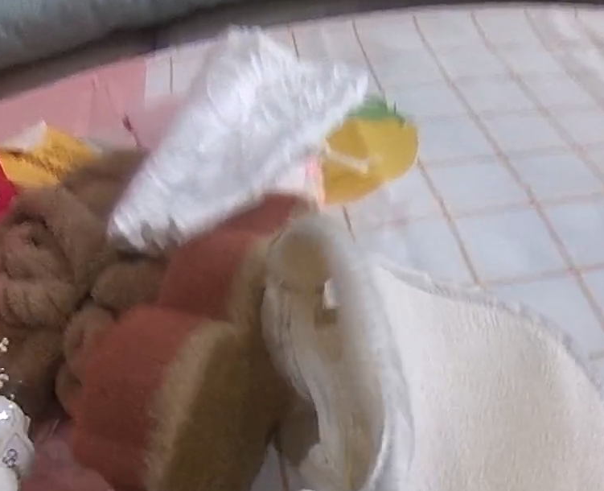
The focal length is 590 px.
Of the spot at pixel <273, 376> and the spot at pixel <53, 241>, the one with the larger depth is the spot at pixel <53, 241>.
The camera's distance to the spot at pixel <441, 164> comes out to thirteen inches.
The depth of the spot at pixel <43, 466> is nine inches.
